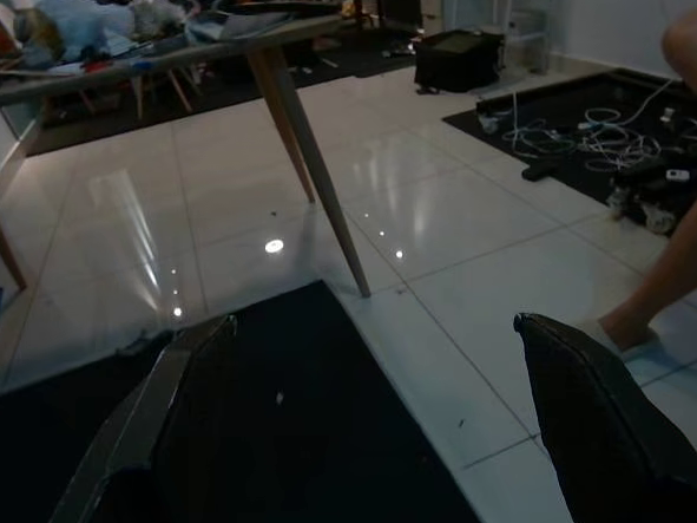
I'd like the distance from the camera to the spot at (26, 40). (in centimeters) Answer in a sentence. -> The picture puts the spot at (26, 40) at a depth of 108.6 cm.
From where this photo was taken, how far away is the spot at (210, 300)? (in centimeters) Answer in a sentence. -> The picture puts the spot at (210, 300) at a depth of 140.6 cm.
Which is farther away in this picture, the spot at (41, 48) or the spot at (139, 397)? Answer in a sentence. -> Of the spot at (41, 48) and the spot at (139, 397), the one with the larger depth is the spot at (41, 48).
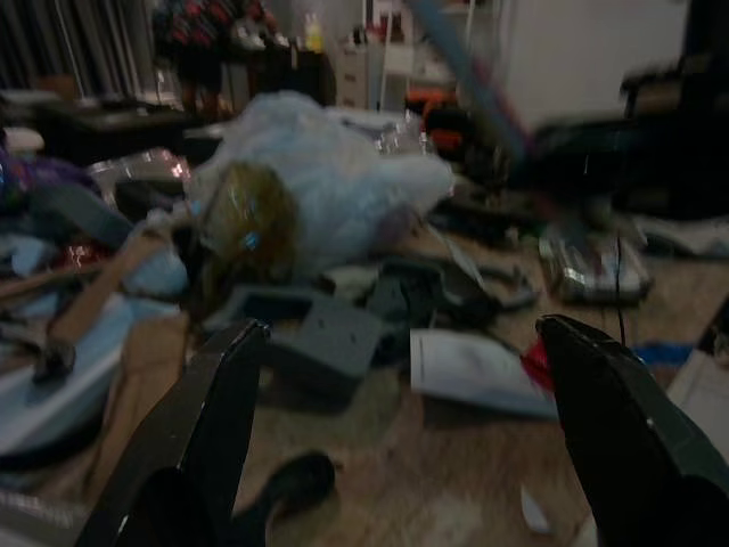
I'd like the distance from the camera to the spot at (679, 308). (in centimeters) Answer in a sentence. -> The picture puts the spot at (679, 308) at a depth of 33.8 cm.
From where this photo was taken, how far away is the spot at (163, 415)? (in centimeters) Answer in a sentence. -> The picture puts the spot at (163, 415) at a depth of 7.1 cm.
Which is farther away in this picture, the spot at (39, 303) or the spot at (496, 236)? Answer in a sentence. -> Of the spot at (39, 303) and the spot at (496, 236), the one with the larger depth is the spot at (496, 236).
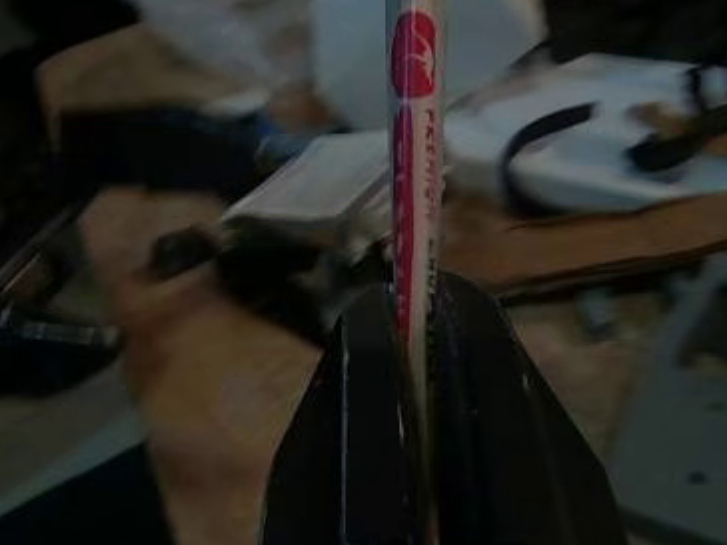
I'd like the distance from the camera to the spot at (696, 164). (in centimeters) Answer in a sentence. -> The picture puts the spot at (696, 164) at a depth of 30.4 cm.
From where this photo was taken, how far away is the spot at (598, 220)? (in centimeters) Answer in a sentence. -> The picture puts the spot at (598, 220) at a depth of 29.0 cm.
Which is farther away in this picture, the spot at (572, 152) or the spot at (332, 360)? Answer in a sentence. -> Of the spot at (572, 152) and the spot at (332, 360), the one with the larger depth is the spot at (572, 152).
